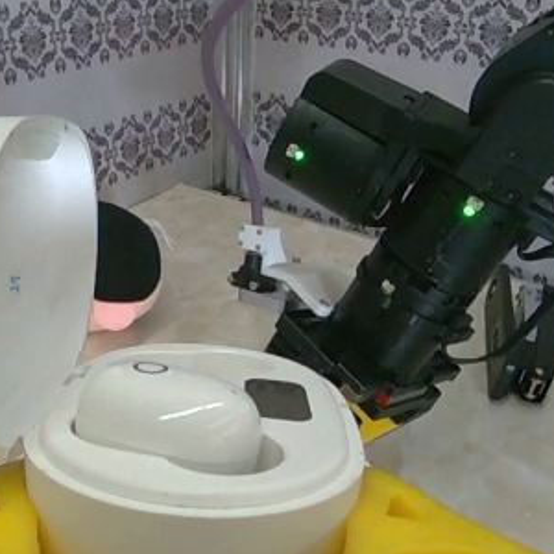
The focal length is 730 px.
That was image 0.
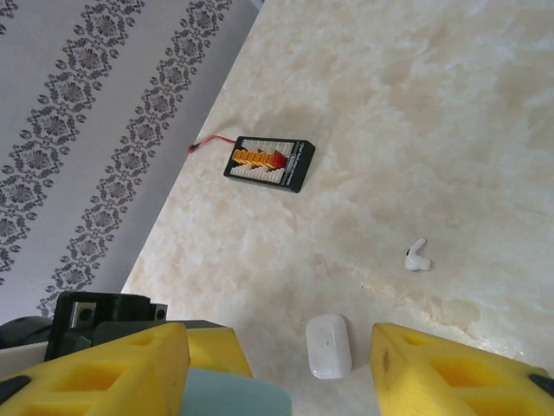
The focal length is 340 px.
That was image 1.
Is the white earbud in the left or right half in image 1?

right

